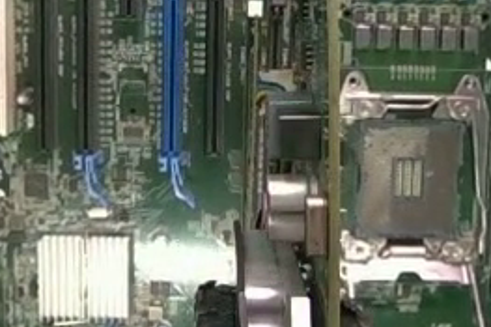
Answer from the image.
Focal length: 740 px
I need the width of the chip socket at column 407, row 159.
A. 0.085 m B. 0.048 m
B
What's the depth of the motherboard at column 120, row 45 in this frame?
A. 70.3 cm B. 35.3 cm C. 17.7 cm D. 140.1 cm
B
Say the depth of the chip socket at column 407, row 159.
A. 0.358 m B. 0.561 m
A
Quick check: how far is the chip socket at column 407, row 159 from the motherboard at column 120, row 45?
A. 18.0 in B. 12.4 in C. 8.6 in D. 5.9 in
D
